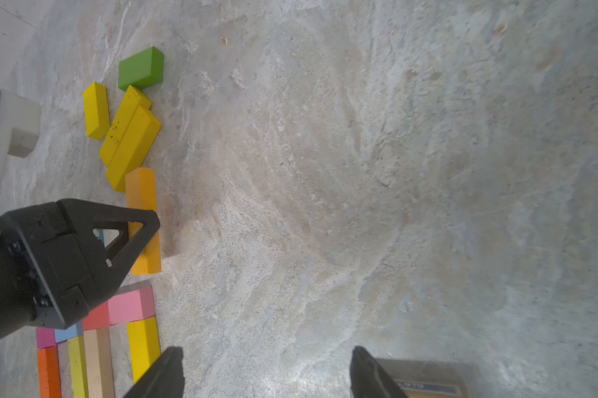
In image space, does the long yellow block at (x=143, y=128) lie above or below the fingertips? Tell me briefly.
The long yellow block at (x=143, y=128) appears above the fingertips in the picture.

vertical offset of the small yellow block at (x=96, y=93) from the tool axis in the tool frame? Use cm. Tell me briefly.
Move 7.2 cm up.

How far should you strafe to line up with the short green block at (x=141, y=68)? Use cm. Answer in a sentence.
To line the gripper up with the short green block at (x=141, y=68), it needs to move 13.5 cm to the left.

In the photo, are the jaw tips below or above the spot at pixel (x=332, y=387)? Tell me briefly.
The jaw tips appear above the spot at pixel (x=332, y=387) in the photo.

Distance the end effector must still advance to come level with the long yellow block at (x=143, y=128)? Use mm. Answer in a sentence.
The approach depth from the fingertips to the long yellow block at (x=143, y=128) is about 213 mm.

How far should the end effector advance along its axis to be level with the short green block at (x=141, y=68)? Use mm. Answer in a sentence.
The approach depth from the fingertips to the short green block at (x=141, y=68) is about 245 mm.

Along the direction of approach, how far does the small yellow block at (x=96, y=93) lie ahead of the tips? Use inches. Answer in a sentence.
Along where the gripper points, the separation between its tips and the small yellow block at (x=96, y=93) is 11.2 in.

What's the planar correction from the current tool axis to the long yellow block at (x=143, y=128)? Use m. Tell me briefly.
Move 0.129 m to the left and 0.044 m up.

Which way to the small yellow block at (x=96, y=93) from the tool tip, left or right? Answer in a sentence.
Aligning the TCP with the small yellow block at (x=96, y=93) requires a shift to the left.

